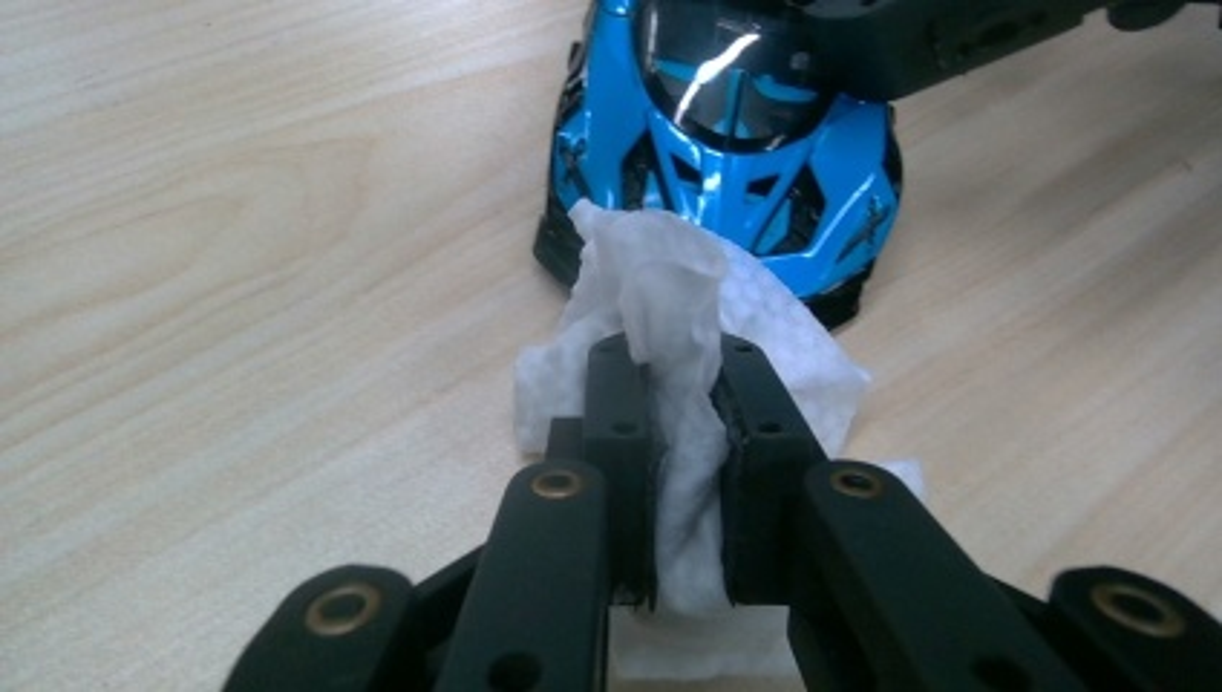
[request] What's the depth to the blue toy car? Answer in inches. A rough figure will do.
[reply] 5
